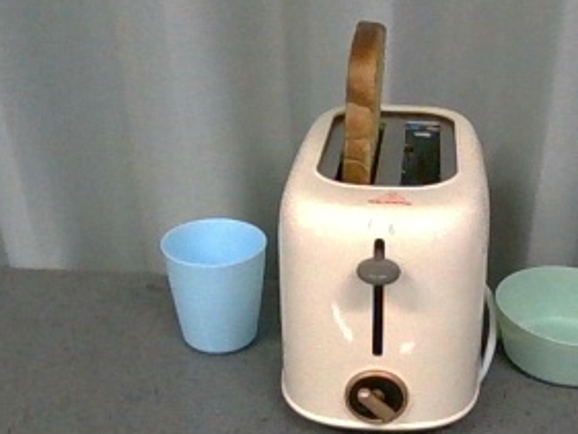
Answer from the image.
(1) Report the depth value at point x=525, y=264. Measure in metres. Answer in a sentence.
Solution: Its depth is about 0.707 metres.
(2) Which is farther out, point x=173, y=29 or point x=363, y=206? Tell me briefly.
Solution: point x=173, y=29
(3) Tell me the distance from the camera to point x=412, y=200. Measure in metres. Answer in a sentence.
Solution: It's about 0.479 metres away.
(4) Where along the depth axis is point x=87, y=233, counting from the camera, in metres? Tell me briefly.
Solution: About 0.779 metres from the camera.
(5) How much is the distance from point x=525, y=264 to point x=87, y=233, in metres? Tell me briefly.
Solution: Just about 0.398 metres.
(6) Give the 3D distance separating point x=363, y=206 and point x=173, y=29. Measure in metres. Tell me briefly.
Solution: ~0.253 metres
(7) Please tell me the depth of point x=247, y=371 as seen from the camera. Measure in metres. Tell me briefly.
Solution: Somewhere near 0.622 metres.
